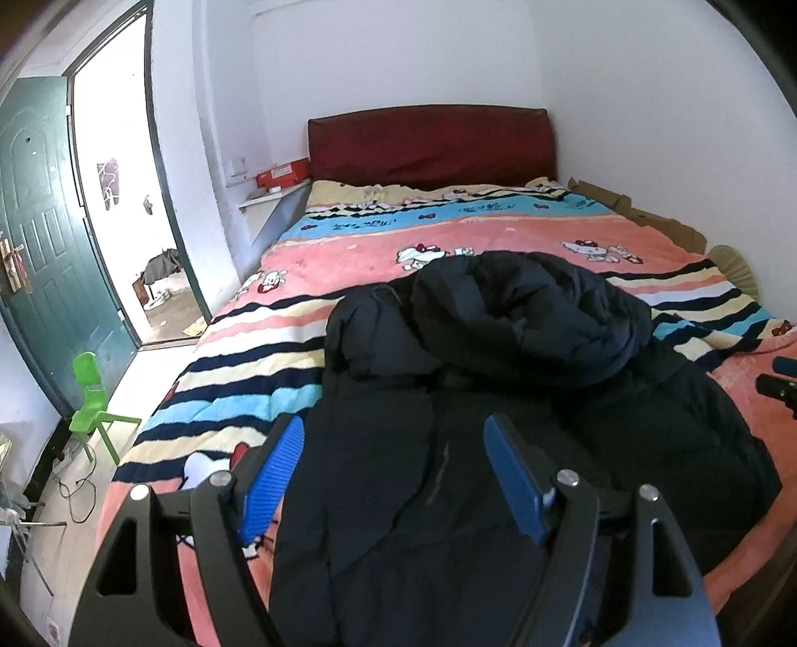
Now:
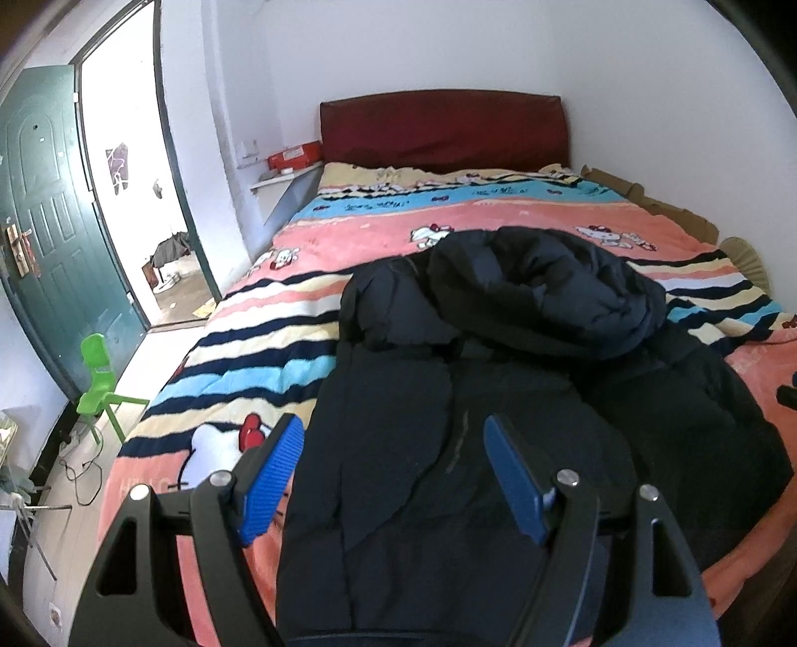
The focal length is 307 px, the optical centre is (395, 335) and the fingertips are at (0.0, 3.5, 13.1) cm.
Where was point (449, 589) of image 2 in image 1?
[430, 614]
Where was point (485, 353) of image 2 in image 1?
[467, 383]
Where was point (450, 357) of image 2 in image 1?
[433, 385]
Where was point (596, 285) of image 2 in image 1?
[577, 315]
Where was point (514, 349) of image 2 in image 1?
[495, 379]
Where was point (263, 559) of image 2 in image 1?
[256, 582]
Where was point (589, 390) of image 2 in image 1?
[571, 417]
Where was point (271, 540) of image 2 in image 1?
[263, 564]
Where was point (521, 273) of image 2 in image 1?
[502, 305]
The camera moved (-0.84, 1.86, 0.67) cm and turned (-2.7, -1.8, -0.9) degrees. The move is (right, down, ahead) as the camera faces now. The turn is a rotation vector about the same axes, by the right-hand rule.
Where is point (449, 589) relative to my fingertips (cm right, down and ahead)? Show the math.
Match in image 1: (430, 614)
Lens distortion: too large to triangulate
Depth by eye: about 12.7 cm
Right of the camera: about 3.1 cm
Down from the camera: about 14.4 cm
Offset = (right, down, depth) - fingertips = (3.1, 14.4, 12.7) - (0.0, 3.5, 13.1) = (3.1, 10.9, -0.4) cm
Between the fingers? no
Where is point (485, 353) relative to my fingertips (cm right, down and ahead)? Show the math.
Match in image 1: (467, 383)
Lens distortion: small
Corrected for the turn = (467, 383) rotated by (2.7, 1.8, 0.9) degrees = (476, 370)
Disparity in y = 370 - 353 = 17 px
Pixels from centre = 370 - 335 = 35 px
Depth = (focal length * move down - pixels from centre * move ahead) / disparity = (307 * 1.86 - 35 * 0.67) / 17 = (571.02 - 23.45) / 17 = 547.57 / 17 = 32.2 cm
Right of the camera: about 9.8 cm
Down from the camera: about 1.9 cm
Offset = (right, down, depth) - fingertips = (9.8, 1.9, 32.2) - (0.0, 3.5, 13.1) = (9.8, -1.6, 19.1) cm
Between the fingers? no
